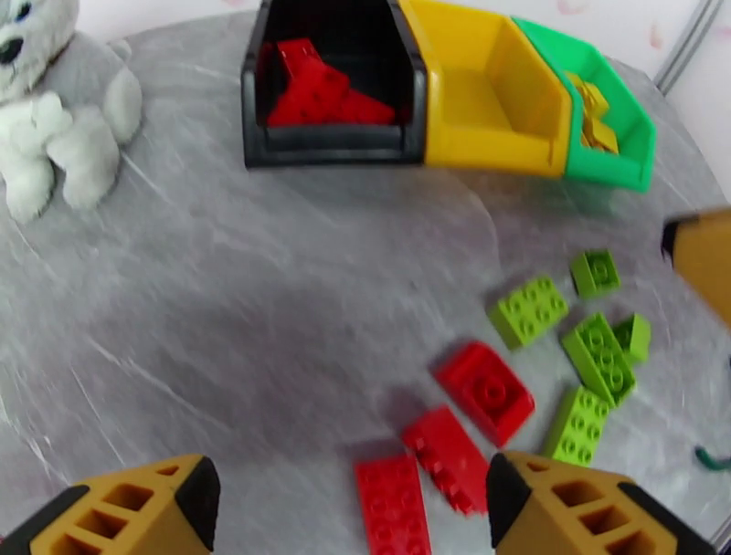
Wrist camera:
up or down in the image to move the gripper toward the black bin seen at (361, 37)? up
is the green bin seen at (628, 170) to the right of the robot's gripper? yep
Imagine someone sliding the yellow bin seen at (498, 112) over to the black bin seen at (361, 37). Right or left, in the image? left
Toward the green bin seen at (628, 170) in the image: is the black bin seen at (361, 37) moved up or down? down
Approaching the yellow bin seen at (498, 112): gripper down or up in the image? up
